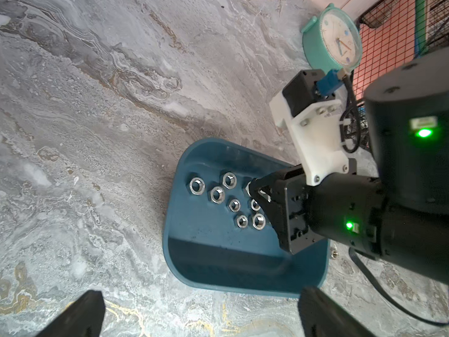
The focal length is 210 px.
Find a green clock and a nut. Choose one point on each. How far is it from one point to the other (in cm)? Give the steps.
Green clock: at (332, 42), depth ≈ 40.8 cm
Nut: at (197, 185), depth ≈ 30.4 cm
Difference in the image plane ≈ 36.7 cm
Depth difference = 40.8 − 30.4 = 10.4 cm
Distance = √(difference in the image plane² + depth difference²) = √(36.7² + 10.4²) = 38.1 cm
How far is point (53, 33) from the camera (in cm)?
26.3
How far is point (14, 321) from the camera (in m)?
0.218
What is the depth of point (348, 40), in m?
0.430
